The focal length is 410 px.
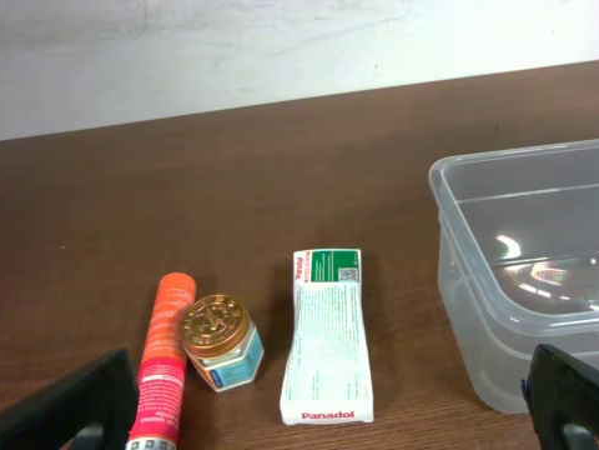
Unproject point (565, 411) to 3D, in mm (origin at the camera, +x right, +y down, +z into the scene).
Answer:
(53, 37, 76)

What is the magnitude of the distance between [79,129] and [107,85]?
86 mm

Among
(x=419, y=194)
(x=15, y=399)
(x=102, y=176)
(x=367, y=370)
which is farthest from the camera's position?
(x=102, y=176)

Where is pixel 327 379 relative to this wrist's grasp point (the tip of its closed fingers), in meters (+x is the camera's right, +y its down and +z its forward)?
(0.008, 0.052, 0.130)

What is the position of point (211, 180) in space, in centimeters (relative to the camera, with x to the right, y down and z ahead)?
(-9.6, -4.9, 45.9)

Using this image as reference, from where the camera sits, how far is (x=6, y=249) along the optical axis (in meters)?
0.414

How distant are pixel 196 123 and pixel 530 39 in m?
0.496

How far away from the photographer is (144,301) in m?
0.332

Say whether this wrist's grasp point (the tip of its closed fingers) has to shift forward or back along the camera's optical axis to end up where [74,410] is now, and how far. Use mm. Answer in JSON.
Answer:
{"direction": "back", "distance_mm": 18}

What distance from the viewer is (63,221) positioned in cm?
43.8

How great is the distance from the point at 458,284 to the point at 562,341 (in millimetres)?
64

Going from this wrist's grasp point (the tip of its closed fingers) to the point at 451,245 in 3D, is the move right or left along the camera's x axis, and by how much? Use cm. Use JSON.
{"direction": "right", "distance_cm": 8.0}

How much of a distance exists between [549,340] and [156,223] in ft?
1.157

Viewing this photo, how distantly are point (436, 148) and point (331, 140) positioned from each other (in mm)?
124

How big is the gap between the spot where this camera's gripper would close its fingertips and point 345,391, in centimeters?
13.6

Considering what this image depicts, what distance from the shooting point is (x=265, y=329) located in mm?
293

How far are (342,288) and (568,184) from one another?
0.175 meters

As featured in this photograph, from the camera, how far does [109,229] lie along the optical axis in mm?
415

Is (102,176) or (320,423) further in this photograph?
(102,176)

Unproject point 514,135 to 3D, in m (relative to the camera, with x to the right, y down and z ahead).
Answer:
(0.248, -0.103, 0.445)

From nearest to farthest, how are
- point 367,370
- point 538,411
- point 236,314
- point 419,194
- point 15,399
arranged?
point 538,411, point 367,370, point 236,314, point 15,399, point 419,194

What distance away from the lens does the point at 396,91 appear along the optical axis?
0.576 meters

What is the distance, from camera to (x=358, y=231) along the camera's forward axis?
1.176ft

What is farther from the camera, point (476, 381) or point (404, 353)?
point (404, 353)

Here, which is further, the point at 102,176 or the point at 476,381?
the point at 102,176

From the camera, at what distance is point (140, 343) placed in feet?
0.987

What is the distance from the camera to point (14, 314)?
344mm
